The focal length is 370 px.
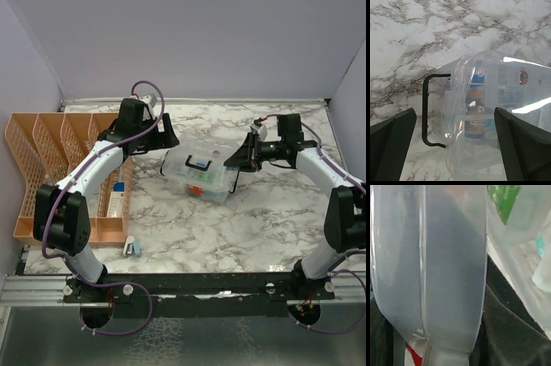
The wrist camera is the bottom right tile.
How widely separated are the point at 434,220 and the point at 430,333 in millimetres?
27

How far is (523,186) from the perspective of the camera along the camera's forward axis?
0.542ft

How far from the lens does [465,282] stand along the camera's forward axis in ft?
0.282

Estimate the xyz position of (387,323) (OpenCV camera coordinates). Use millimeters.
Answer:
(-18, 12, 92)

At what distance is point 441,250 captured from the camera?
0.084 m

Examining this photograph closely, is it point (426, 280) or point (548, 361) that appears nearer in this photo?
point (548, 361)

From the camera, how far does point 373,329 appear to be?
0.288ft

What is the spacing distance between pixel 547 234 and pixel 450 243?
0.343 ft

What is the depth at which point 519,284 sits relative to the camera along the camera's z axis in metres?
0.208

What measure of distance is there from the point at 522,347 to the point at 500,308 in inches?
1.09

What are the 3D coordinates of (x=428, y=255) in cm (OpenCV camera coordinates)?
(-0.7, -0.5, 8.4)

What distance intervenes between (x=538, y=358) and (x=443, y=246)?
50 millimetres

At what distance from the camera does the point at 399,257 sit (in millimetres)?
87

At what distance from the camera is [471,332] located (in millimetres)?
88

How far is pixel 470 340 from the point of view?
0.280ft

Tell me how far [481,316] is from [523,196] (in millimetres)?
96

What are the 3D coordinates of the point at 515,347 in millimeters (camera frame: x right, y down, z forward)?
(11, 14, 75)

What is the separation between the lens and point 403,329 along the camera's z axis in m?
0.092
